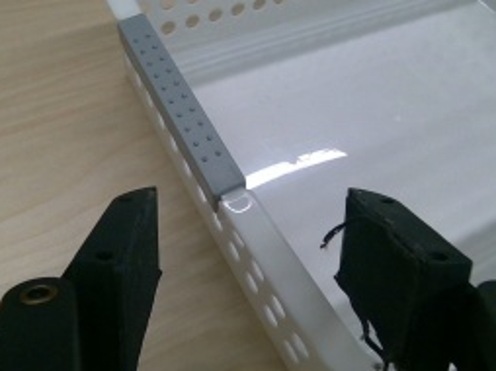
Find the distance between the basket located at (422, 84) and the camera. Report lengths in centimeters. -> around 26.3 centimeters
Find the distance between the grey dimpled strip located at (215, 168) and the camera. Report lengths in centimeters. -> around 12.4 centimeters
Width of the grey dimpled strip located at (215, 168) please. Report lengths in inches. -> around 0.5 inches
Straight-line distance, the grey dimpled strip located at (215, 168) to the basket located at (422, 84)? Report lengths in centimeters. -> around 19.9 centimeters
